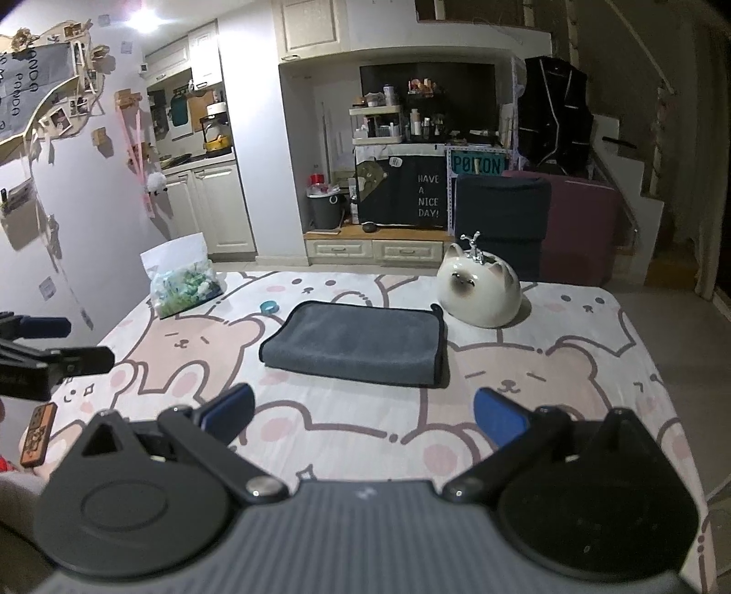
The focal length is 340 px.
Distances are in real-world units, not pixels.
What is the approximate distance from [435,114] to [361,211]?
873mm

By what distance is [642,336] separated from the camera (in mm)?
1545

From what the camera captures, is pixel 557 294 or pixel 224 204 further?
pixel 224 204

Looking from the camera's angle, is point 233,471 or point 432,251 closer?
point 233,471

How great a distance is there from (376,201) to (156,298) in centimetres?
183.3

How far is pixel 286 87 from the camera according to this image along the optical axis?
1.88 m

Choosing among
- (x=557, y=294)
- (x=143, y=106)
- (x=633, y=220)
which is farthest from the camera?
(x=633, y=220)

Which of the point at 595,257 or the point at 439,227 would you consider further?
the point at 439,227

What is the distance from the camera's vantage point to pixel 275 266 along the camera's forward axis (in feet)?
8.58

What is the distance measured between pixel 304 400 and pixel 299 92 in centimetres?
233.4

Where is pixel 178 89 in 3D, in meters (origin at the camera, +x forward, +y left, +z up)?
(2.347, 1.770, 2.103)

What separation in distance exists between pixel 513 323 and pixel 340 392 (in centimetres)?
34.9

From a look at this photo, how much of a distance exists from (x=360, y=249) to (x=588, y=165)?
168.8 cm

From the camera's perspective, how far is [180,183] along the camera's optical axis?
2.40 meters

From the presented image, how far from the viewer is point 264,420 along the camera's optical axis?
0.47 m

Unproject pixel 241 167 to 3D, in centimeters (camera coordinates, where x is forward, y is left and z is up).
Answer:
(221.0, 90.2, 104.5)

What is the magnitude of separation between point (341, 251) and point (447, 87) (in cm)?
145.5

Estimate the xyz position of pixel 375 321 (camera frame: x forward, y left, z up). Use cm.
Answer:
(63.7, -1.9, -1.9)

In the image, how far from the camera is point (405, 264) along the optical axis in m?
2.38

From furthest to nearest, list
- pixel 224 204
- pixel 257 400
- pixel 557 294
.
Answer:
pixel 224 204, pixel 557 294, pixel 257 400

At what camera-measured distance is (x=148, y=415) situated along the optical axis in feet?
1.57

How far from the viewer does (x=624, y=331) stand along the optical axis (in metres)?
0.54

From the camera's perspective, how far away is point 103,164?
2.773 feet
